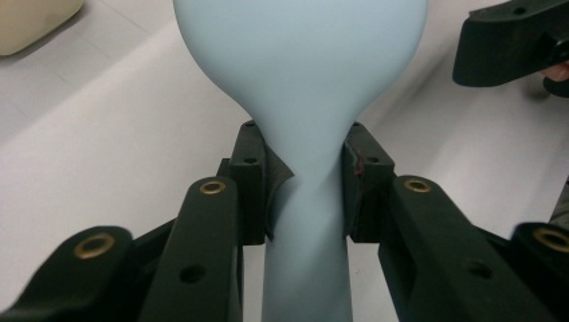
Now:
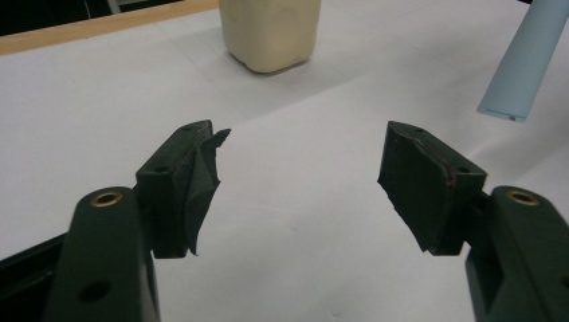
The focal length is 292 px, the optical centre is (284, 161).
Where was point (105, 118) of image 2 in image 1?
out of view
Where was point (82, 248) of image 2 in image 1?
on the gripper
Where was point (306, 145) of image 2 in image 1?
[79, 179]
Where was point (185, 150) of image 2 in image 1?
on the gripper
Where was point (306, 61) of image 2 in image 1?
[82, 11]
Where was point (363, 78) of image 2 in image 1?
[171, 26]
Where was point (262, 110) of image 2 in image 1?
[9, 130]
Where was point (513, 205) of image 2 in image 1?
on the gripper
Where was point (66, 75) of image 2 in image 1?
out of view
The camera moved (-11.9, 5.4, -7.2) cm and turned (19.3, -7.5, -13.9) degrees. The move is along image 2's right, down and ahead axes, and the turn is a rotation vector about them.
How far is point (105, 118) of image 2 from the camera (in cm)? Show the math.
In image 1: out of view, so can't triangulate
Depth: about 25.1 cm
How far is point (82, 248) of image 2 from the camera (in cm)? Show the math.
In image 1: it moves with the camera, so can't triangulate
Depth: about 5.6 cm
